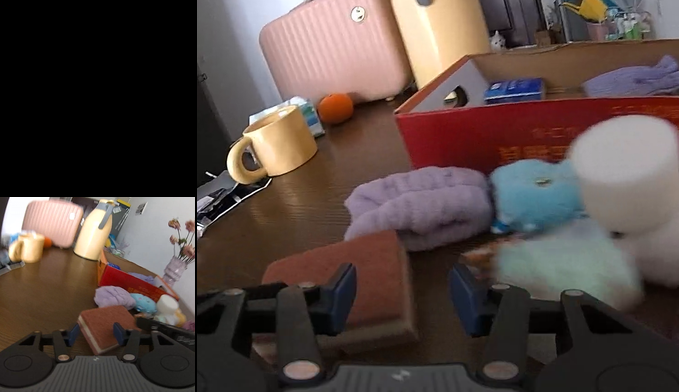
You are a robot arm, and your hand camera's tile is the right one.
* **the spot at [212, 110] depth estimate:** 0.49 meters
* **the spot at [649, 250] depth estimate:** 0.14 meters
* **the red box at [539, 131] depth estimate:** 0.25 meters
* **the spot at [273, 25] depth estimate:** 0.57 meters
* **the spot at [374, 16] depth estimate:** 0.52 meters
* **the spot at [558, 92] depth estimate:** 0.43 meters
